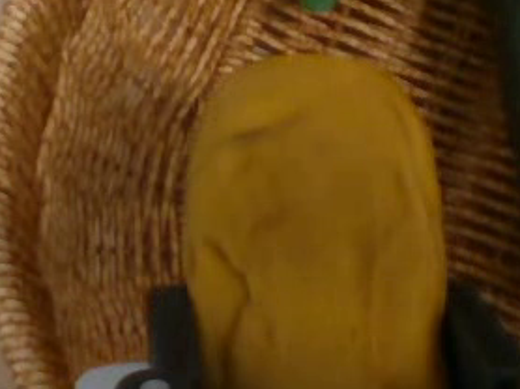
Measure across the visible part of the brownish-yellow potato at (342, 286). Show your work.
Real size ≈ 4.0 cm
Endpoints: (193, 302), (446, 276)
Size in the image = √((446 - 193)² + (302 - 276)²) = 254 px
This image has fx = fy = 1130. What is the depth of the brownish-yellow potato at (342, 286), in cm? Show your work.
Depth = focal length × real size / size in the image = 1130 × 4.0 / 254 = 17.8 cm
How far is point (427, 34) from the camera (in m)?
0.332
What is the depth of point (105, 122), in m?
0.305
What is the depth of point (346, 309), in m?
0.171
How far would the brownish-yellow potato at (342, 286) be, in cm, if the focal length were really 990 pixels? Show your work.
Depth = focal length × real size / size in the image = 990 × 4.0 / 254 = 15.6 cm
